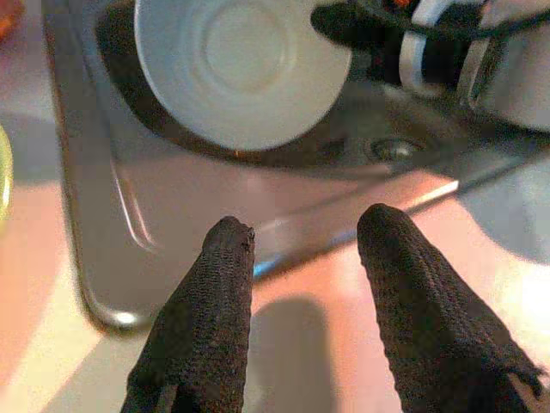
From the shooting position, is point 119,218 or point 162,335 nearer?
point 162,335

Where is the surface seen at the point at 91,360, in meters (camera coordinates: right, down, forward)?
(-0.058, 0.047, 0.108)

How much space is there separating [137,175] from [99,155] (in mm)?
26

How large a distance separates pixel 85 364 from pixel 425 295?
0.337ft

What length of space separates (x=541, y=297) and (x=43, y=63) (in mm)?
330

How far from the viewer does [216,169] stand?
17.3 centimetres

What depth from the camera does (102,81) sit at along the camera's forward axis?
230mm

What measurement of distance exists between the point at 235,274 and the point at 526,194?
0.17m

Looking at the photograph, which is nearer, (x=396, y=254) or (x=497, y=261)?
(x=396, y=254)

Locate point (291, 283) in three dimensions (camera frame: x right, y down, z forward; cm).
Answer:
(0.6, 2.7, 13.0)

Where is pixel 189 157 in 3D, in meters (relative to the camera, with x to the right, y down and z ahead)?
(-0.045, -0.028, 0.178)

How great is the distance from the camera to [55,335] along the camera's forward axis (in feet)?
0.37

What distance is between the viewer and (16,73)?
234 millimetres

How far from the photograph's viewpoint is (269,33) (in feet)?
0.64

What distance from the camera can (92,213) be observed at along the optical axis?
0.14 meters

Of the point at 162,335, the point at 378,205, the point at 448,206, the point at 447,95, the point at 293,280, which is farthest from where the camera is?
the point at 447,95

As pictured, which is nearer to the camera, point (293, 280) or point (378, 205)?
point (378, 205)

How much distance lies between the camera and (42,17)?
0.31m

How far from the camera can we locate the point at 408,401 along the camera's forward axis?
2.58 inches

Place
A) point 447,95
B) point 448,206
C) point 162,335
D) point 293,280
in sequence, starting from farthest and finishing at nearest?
point 447,95 → point 448,206 → point 293,280 → point 162,335

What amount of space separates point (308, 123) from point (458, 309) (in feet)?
0.51

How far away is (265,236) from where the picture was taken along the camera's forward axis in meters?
0.14

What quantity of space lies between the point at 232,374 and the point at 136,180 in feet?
0.40
